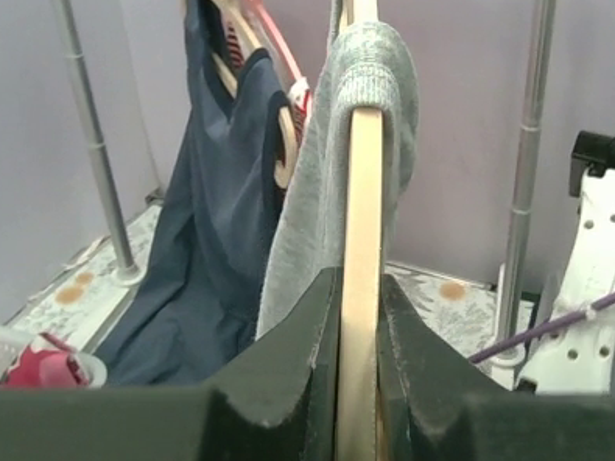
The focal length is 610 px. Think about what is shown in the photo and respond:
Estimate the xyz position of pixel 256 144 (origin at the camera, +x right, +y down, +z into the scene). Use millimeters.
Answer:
(-54, -93, 661)

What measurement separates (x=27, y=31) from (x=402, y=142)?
0.885m

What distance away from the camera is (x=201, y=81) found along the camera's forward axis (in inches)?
30.02

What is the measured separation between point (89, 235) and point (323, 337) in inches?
42.37

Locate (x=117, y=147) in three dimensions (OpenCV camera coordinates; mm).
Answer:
(-330, -147, 1096)

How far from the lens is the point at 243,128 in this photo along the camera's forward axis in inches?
25.88

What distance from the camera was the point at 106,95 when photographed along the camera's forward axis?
1.041m

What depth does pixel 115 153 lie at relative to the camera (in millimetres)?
1097

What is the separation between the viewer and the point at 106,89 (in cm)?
103.8

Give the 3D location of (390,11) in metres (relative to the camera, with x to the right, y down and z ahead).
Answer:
(0.112, -0.295, 0.807)

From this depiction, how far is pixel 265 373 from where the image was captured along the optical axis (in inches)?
3.38

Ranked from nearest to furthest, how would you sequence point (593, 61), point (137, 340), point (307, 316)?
point (307, 316) < point (593, 61) < point (137, 340)

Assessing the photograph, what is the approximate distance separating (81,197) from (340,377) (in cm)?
103.9

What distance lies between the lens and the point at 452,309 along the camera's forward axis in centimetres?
91.6

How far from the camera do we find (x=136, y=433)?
3.3 cm

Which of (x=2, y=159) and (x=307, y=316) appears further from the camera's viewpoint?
(x=2, y=159)

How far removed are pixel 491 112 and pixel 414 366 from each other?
79.9cm

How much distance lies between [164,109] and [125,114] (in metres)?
0.066

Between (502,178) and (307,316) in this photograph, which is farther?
(502,178)

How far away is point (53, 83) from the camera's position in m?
0.963

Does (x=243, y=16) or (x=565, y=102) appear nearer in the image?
(x=243, y=16)

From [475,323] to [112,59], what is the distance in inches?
28.39

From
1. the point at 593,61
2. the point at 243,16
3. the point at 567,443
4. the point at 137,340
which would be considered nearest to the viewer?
the point at 567,443
